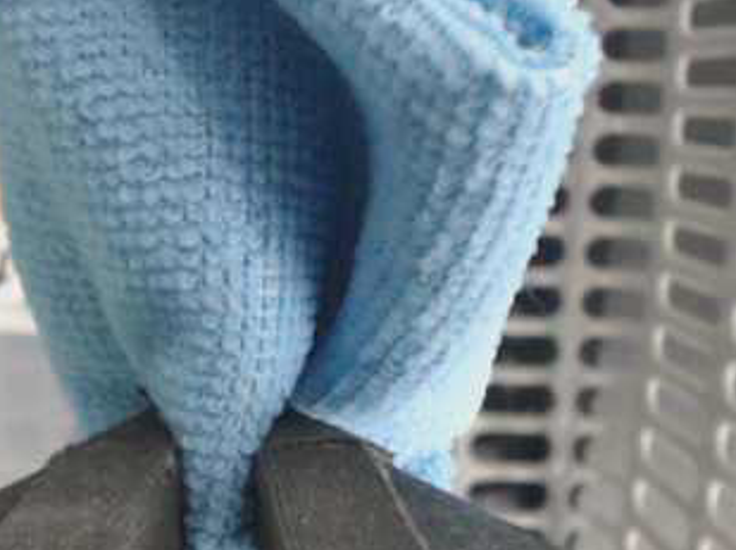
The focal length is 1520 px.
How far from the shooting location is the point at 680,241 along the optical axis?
16.11 inches

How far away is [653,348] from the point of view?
0.411m

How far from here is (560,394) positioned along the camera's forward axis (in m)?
0.442

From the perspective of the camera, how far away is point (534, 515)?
0.454 meters

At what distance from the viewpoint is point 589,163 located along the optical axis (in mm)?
430
